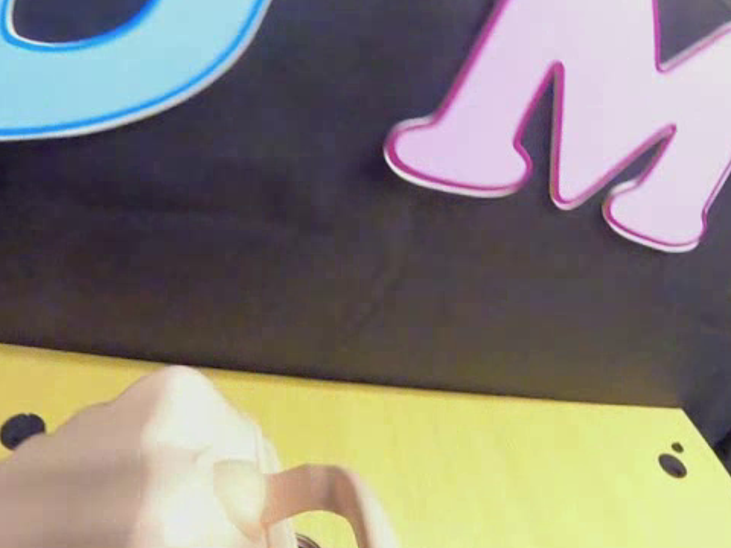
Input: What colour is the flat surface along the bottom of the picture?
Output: Bright yellow
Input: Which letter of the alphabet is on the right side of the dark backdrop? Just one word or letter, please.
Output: M
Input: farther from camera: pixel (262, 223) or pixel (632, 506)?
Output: Pixel (632, 506)
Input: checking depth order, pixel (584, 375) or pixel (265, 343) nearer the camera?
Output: Pixel (265, 343)
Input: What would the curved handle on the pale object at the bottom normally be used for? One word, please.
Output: Carrying
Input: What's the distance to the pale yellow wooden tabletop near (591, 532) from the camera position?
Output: 44.0cm
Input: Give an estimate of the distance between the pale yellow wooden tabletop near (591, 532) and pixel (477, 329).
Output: 29.8cm
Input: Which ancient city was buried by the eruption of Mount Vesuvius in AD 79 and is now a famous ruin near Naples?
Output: The city was Pompeii.
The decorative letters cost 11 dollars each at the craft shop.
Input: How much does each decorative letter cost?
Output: Each decorative letter costs 11 dollars.
